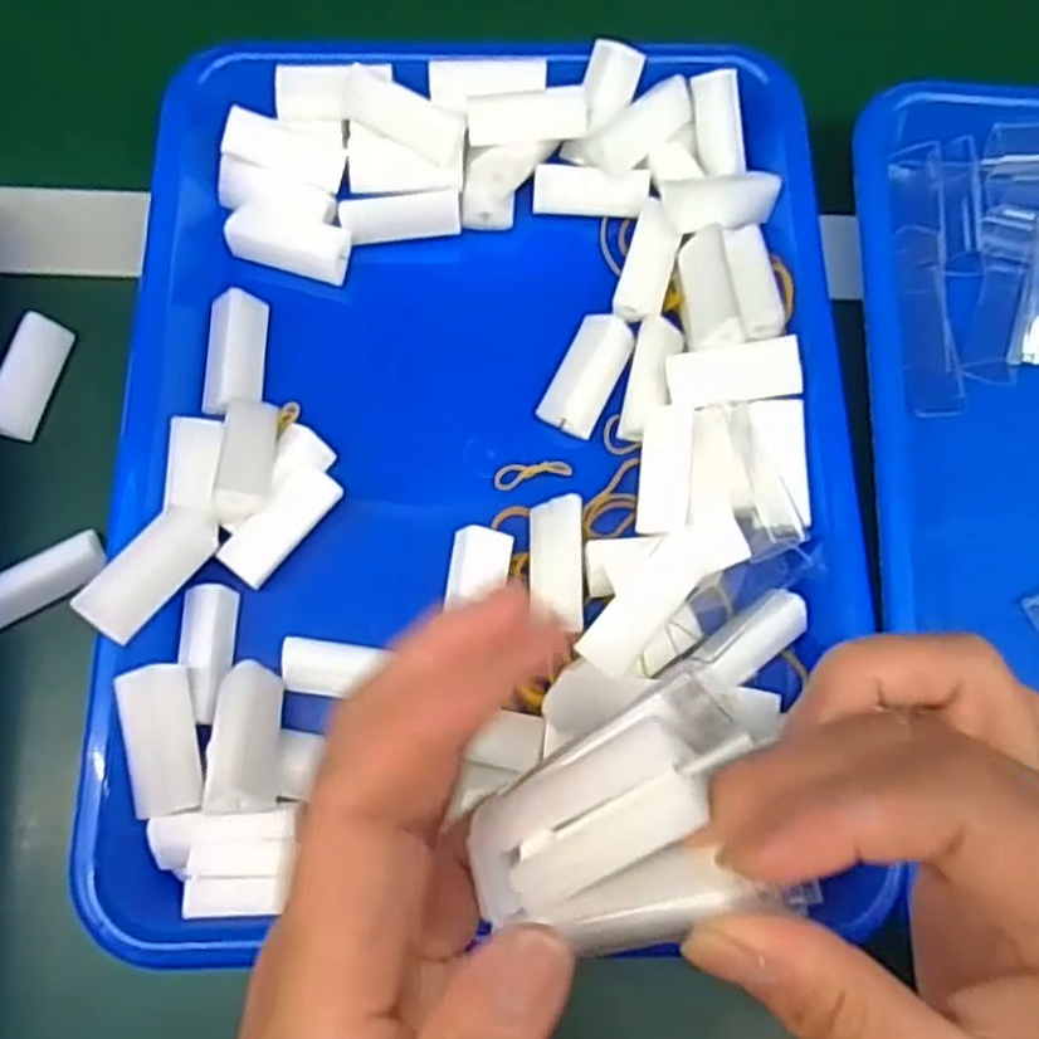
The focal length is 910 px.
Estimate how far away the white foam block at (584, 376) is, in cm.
34.4
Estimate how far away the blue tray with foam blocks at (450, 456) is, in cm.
32.7
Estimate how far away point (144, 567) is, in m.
0.289
